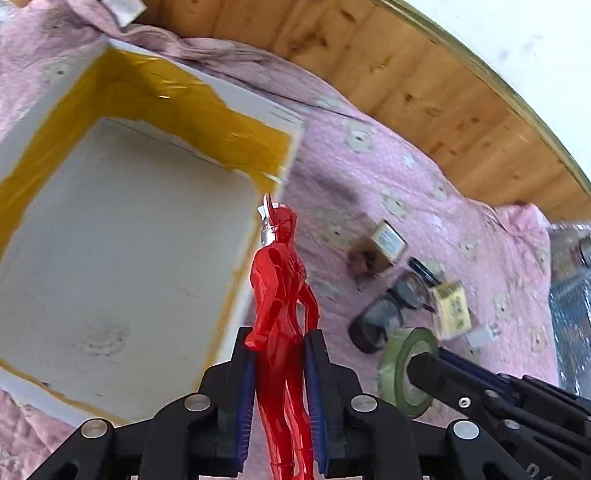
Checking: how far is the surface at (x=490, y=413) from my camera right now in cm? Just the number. 11.0
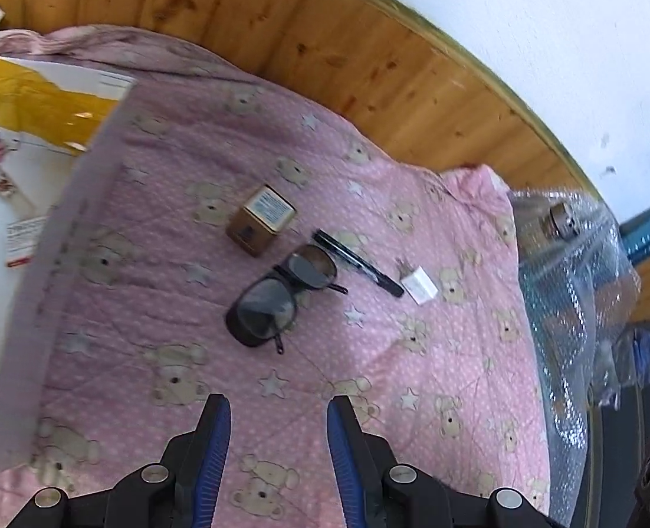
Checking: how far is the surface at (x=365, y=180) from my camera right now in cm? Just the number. 50.6
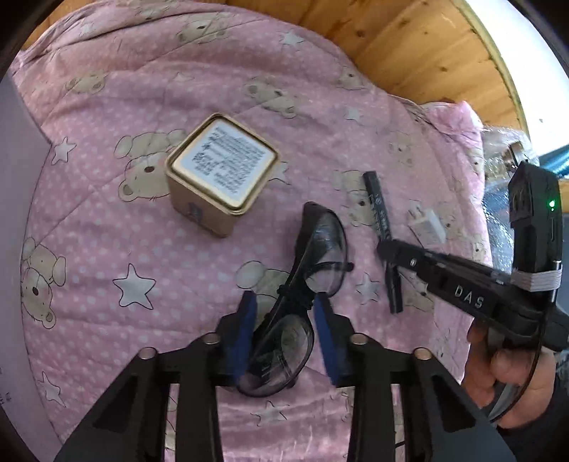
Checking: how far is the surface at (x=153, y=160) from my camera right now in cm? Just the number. 12.3
